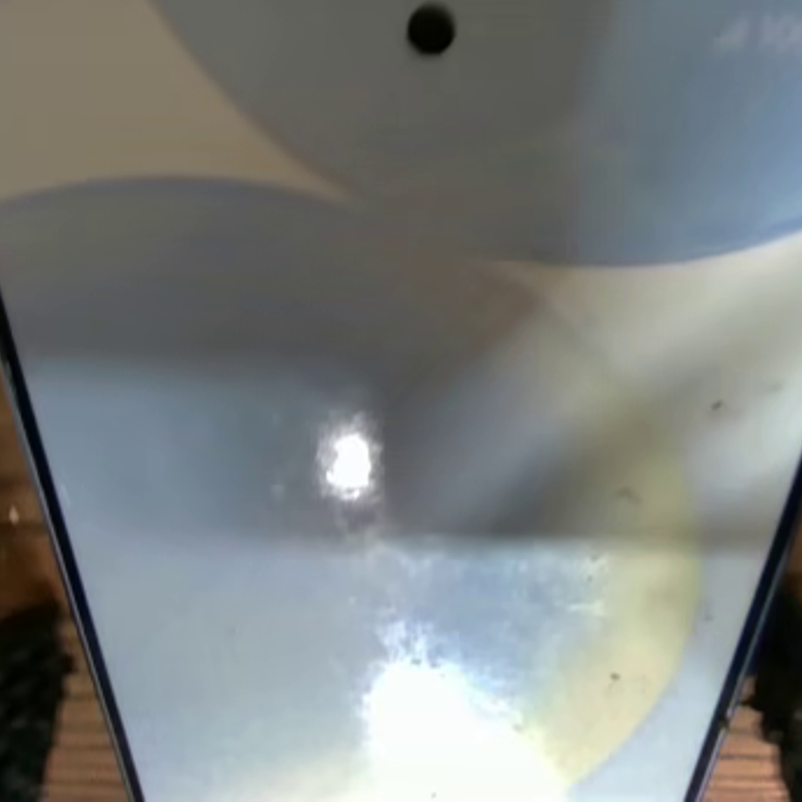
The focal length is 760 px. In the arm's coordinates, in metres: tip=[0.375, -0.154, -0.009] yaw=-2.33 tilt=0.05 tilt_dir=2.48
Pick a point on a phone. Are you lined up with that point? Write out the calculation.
Phone: pixel (427, 229)
Where the gripper would land: (379, 652)
Offset right in the picture ≈ 0.004 m
Offset up in the picture ≈ 0.056 m
Picture right, in the arm's axes = (cos(yaw), sin(yaw)) = (cos(-2.33), sin(-2.33)) = (-0.688, -0.725)
Picture up, in the arm's axes = (-sin(yaw), cos(yaw)) = (0.725, -0.688)
Move = offset right × picture right + offset up × picture up = 0.004 × (-0.688, -0.725) + 0.056 × (0.725, -0.688) = (0.038, -0.041) m
Goal = tip + move = (0.375, -0.154) + (0.038, -0.041) = (0.413, -0.195) m
Length of the move = √(0.038² + (-0.041)²) = 0.056 m
Lined up (within 0.02 m)? 0.056 ≥ 0.02, so no
